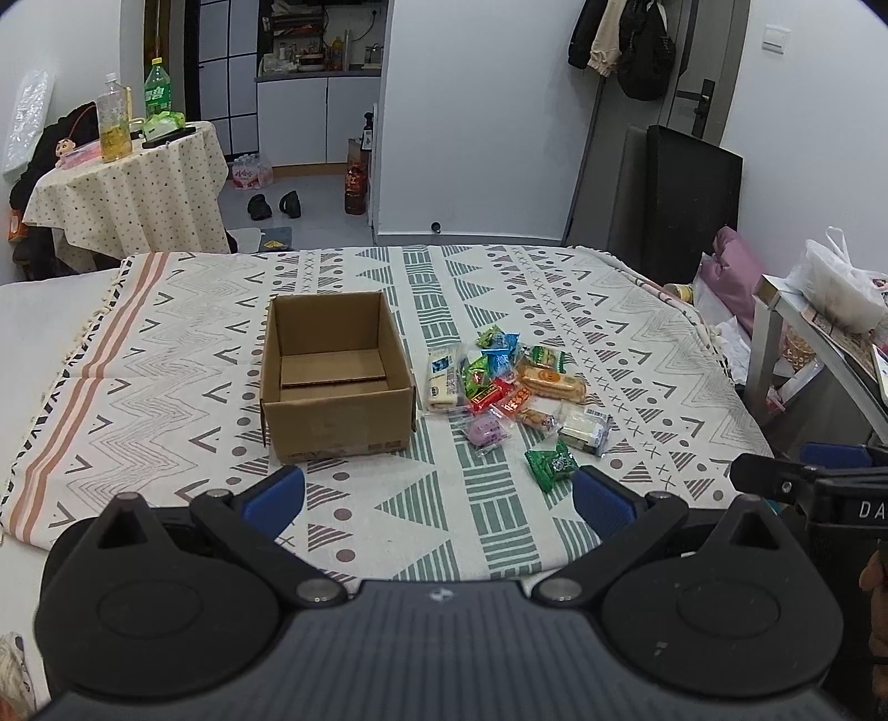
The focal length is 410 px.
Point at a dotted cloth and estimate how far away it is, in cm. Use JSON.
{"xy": [146, 201], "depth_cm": 72.6}
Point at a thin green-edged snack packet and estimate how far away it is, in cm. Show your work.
Location: (550, 466)
Edge pixels: (532, 474), (570, 453)
Span in the image = sqrt((570 - 532)^2 + (474 - 453)^2) = 43 px
Actual span ≈ 4.8 cm
Distance from the camera = focal length * actual span / span in the image = 410 * 4.8 / 43 = 45.8 cm
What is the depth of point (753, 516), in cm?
7.0
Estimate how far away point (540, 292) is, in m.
0.745
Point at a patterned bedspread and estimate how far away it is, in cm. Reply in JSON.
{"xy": [152, 409], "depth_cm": 45.5}
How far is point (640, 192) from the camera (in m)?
0.830
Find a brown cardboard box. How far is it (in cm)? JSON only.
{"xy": [337, 381], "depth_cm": 51.4}
